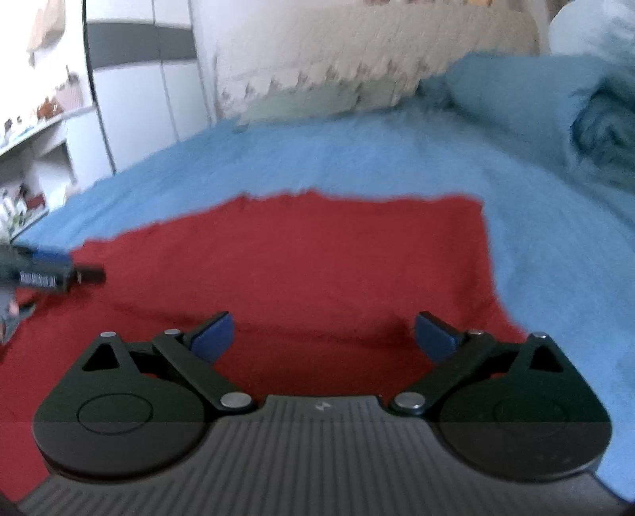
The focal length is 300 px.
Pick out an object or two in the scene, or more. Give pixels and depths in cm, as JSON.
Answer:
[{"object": "red garment", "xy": [317, 246], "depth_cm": 25.6}]

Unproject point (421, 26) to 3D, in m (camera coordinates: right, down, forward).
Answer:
(0.481, -1.140, 1.077)

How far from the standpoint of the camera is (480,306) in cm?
16.8

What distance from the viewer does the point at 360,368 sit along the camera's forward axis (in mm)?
147

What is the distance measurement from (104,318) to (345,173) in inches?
15.57

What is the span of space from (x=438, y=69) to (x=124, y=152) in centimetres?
158.5

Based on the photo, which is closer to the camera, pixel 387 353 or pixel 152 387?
pixel 152 387

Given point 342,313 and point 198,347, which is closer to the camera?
point 198,347

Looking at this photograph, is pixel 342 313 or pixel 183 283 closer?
pixel 342 313

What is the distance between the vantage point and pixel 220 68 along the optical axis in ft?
4.218

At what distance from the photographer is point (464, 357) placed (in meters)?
0.075

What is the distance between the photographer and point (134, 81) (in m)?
1.157

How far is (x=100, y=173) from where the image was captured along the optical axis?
988mm

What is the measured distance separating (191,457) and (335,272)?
18.5 cm

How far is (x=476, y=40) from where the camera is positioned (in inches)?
41.39

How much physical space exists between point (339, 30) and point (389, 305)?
4.906ft

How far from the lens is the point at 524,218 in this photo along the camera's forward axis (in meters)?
0.250

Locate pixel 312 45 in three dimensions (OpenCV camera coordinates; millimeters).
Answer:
(-60, -1042, 1194)
